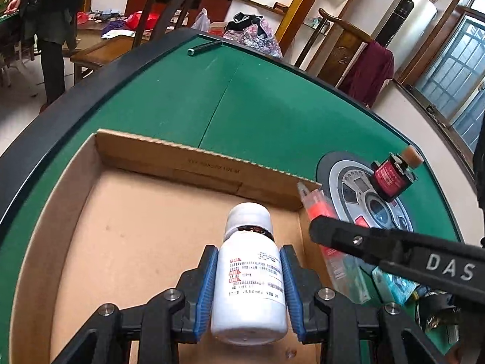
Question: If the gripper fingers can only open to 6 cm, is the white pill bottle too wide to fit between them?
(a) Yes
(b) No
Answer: b

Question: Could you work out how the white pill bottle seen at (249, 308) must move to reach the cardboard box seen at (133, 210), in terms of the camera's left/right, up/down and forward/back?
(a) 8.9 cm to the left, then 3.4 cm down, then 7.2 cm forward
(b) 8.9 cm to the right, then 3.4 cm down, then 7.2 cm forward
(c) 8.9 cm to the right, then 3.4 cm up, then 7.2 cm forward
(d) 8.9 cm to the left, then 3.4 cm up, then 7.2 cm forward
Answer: d

